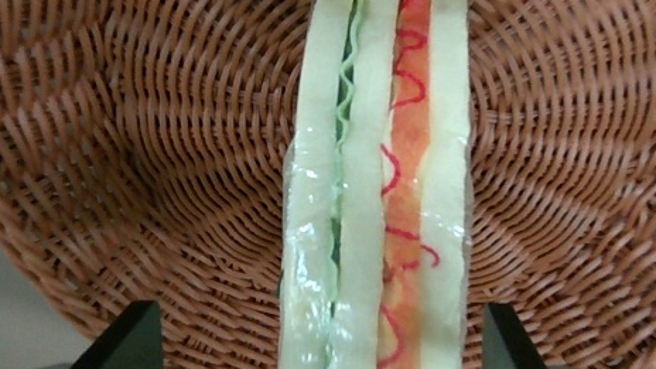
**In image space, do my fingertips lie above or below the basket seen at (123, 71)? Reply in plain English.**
In the image, the fingertips are below the basket seen at (123, 71).

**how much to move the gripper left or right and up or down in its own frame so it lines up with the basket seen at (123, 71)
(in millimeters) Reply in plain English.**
The alignment correction needed for the basket seen at (123, 71) in the gripper's own frame is 83 millimeters to the left and 68 millimeters up.

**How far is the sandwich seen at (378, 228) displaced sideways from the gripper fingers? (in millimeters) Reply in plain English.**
The sideways correction needed to align the end effector with the sandwich seen at (378, 228) is 15 millimeters to the right.

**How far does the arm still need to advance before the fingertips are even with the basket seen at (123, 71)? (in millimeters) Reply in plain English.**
Along the gripper's pointing direction, the basket seen at (123, 71) lies ahead of the fingertips by 64 millimeters.

